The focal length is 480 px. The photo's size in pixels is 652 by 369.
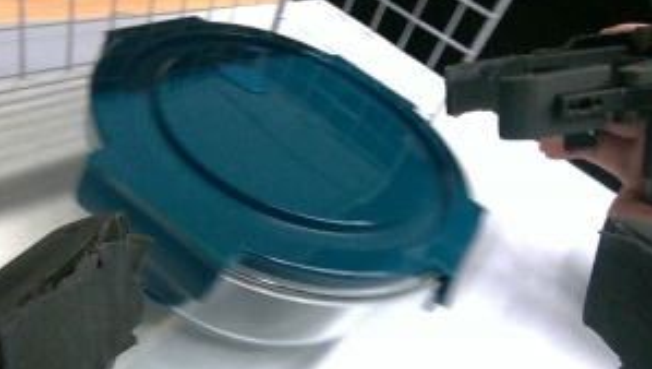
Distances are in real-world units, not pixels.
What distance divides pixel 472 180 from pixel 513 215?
0.042m

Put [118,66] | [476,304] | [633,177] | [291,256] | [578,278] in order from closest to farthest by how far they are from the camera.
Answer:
[291,256] → [118,66] → [633,177] → [476,304] → [578,278]

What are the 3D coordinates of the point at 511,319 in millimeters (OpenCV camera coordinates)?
(108, 79, 273)

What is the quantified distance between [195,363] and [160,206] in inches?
3.37

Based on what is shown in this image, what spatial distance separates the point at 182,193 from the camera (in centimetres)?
13.6

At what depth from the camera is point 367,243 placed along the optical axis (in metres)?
0.152

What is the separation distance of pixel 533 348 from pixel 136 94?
0.241m

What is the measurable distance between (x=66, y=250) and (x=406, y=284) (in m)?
0.106

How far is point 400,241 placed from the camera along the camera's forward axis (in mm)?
159

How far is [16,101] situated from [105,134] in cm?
12.3

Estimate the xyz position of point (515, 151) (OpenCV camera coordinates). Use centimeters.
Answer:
(18.3, -3.1, 46.3)

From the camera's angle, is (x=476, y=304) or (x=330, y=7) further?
(x=330, y=7)

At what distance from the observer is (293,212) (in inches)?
5.78

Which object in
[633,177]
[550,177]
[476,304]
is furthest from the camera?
[550,177]

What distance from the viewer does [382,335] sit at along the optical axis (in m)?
0.227

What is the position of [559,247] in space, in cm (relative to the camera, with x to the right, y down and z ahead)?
(17.6, 4.8, 35.7)

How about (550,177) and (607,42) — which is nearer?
(607,42)

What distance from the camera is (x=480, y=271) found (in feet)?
0.973

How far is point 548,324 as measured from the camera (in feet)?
0.928

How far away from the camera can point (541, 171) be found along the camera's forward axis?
0.453 m

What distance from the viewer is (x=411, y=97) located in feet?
1.505

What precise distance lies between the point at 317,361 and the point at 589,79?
0.155m
